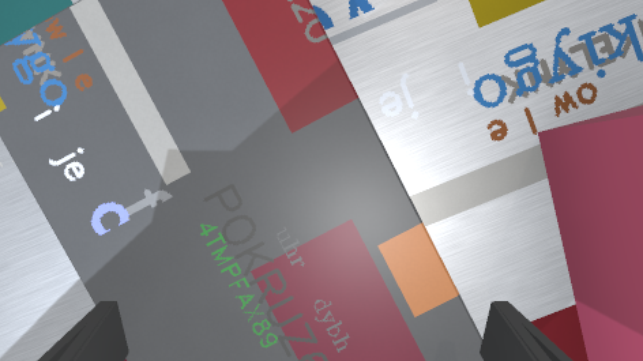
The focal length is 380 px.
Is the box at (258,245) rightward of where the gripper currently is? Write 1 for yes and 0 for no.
0
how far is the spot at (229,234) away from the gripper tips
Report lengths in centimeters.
3.2
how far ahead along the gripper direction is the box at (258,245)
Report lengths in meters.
0.019
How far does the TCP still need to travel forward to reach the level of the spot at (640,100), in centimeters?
8.3
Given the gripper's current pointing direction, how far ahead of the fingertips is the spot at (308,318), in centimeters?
1.2
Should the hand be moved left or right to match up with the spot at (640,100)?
right
